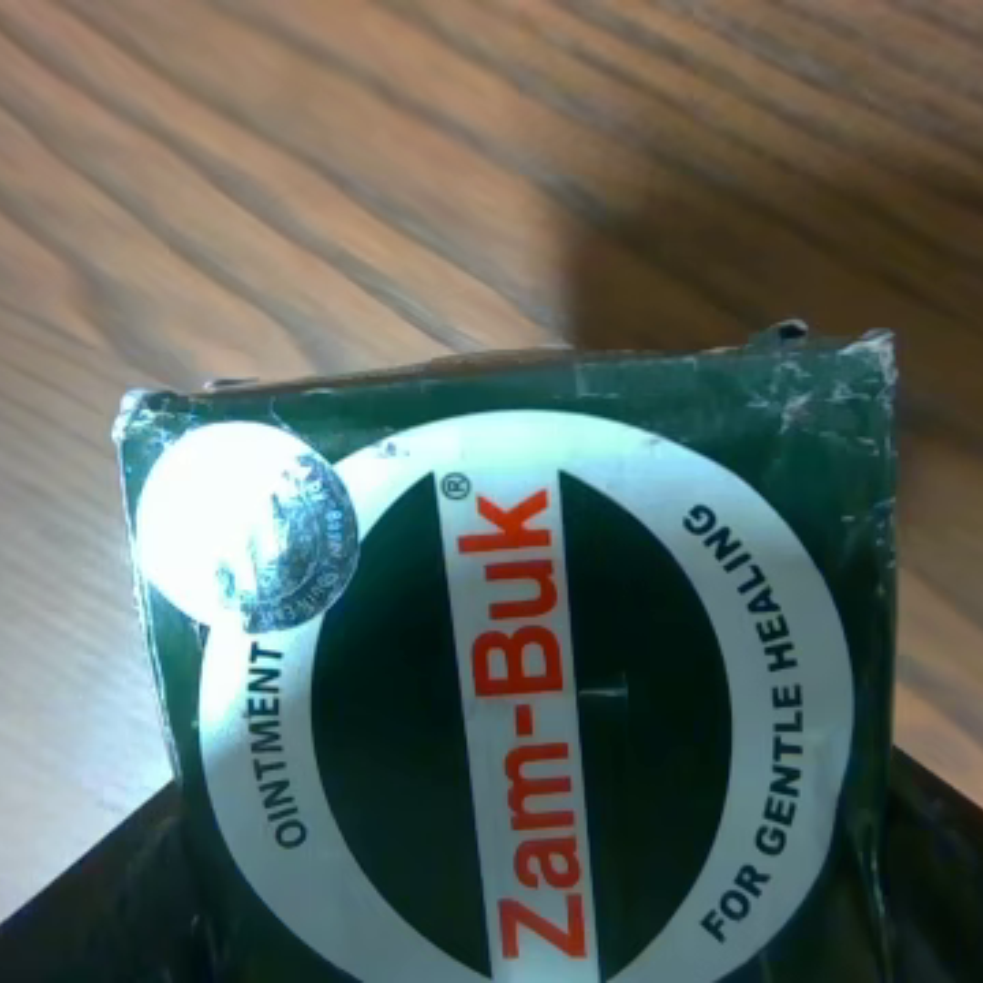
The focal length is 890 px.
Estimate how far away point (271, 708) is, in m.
0.070
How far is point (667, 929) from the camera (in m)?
0.072
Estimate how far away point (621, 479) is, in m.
0.067
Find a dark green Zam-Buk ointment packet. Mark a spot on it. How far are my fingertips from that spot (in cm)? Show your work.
Where the fingertips would meet: at (508, 813), depth ~ 9.5 cm
Dark green Zam-Buk ointment packet: at (514, 574), depth ~ 6.8 cm
Ahead = object depth - fingertip depth = 6.8 - 9.5 = -2.7 cm
Right of the fingertips ~ 0.1 cm
Down from the fingertips ~ -2.8 cm
Total distance = sqrt(ahead**2 + right**2 + down**2) = sqrt((-2.7)**2 + 0.1**2 + (-2.8)**2) = 3.9 cm
